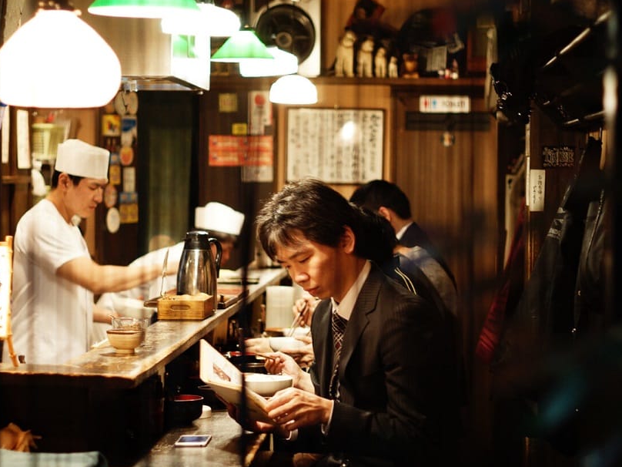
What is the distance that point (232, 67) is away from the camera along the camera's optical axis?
285 inches

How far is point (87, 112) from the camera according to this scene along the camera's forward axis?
22.8 feet

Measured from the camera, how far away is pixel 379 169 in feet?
24.0

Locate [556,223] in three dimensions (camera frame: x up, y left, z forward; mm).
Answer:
(36, -913, 3344)

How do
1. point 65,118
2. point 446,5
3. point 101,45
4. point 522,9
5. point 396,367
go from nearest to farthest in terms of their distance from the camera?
point 446,5, point 396,367, point 101,45, point 522,9, point 65,118

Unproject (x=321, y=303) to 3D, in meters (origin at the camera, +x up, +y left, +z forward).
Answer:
(-0.25, -0.04, 3.16)

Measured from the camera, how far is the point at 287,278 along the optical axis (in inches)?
278

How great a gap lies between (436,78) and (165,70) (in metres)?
3.46

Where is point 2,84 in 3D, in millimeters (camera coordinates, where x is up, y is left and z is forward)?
(512, 1059, 3082)

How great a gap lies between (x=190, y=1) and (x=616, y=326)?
2273 mm

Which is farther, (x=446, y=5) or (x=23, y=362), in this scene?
(x=23, y=362)

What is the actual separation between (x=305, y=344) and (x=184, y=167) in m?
3.20

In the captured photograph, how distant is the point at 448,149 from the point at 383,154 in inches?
20.9

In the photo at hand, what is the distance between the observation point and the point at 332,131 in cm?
738

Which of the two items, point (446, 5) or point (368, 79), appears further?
point (368, 79)

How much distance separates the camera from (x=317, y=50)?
725 cm

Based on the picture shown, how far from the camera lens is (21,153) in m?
5.54

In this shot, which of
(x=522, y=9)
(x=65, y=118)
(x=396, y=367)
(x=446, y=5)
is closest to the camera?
(x=446, y=5)

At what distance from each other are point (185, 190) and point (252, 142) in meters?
0.70

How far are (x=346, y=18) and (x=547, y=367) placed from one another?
258 inches

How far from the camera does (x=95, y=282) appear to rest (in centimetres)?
466

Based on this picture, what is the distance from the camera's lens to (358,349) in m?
2.72
